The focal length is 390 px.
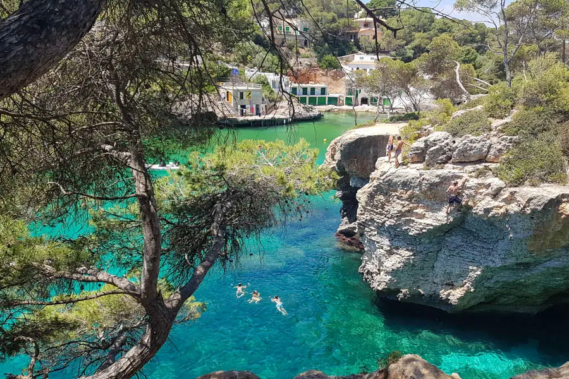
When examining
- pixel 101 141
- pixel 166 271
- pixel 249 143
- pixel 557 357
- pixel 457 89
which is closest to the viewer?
pixel 101 141

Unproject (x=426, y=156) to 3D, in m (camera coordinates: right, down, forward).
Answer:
(3.97, -0.93, 10.77)

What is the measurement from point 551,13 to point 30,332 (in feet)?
84.2

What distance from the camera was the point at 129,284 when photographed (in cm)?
384

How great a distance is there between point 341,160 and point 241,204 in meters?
10.6

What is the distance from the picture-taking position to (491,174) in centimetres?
987

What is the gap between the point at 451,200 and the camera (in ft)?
32.9

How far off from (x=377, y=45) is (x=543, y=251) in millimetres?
9161

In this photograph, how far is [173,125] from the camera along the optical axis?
480cm

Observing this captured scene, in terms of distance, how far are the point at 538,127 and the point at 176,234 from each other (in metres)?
9.72

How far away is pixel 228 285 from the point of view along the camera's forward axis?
1384 centimetres

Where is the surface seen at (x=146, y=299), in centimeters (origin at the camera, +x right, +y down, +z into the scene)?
(-133, 106, 372)

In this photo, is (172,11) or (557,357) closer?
(172,11)

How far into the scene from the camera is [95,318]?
6312 mm

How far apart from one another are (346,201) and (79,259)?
14.6 m

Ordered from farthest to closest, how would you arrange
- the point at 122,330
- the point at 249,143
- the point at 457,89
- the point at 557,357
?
1. the point at 457,89
2. the point at 557,357
3. the point at 249,143
4. the point at 122,330

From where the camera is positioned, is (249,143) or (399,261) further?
(399,261)

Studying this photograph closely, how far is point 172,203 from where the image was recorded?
6.41 meters

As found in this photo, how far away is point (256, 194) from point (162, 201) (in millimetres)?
1728

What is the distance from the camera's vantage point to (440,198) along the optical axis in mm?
10562

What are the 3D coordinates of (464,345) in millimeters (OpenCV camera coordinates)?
(5159, 4473, 11008)

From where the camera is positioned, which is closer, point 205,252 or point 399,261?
point 205,252

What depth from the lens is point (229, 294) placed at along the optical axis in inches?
528
